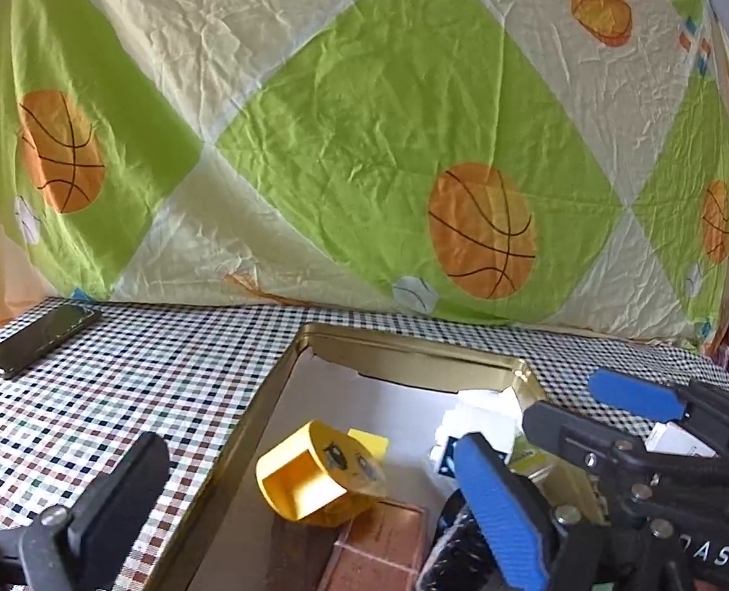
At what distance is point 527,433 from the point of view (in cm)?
13.8

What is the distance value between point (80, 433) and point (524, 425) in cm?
27.5

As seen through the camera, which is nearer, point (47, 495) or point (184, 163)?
point (47, 495)

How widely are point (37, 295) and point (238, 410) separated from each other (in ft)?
1.268

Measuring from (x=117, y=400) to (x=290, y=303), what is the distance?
0.249 metres

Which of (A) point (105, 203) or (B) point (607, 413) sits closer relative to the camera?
(B) point (607, 413)

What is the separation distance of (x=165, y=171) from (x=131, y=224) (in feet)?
0.235

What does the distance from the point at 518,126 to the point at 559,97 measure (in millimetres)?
83

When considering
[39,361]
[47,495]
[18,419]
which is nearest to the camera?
[47,495]

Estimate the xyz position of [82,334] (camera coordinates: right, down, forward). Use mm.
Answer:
(-302, 36, 323)

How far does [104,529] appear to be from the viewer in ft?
0.185

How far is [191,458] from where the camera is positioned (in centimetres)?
20.7

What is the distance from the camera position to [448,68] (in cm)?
35.5

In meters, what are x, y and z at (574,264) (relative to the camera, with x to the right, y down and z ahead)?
(0.285, -0.047, 0.454)

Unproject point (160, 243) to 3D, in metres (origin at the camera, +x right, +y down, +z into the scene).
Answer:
(-0.229, -0.064, 0.384)

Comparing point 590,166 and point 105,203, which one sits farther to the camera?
point 590,166

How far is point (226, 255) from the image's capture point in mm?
411

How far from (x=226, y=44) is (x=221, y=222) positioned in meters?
0.204

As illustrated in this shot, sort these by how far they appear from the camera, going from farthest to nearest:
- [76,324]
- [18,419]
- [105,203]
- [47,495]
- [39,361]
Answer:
[105,203] → [76,324] → [39,361] → [18,419] → [47,495]

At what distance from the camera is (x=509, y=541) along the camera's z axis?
0.239 feet

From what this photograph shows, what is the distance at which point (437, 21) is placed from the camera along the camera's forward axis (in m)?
0.334

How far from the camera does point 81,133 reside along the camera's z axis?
313 millimetres

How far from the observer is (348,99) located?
35.4 centimetres
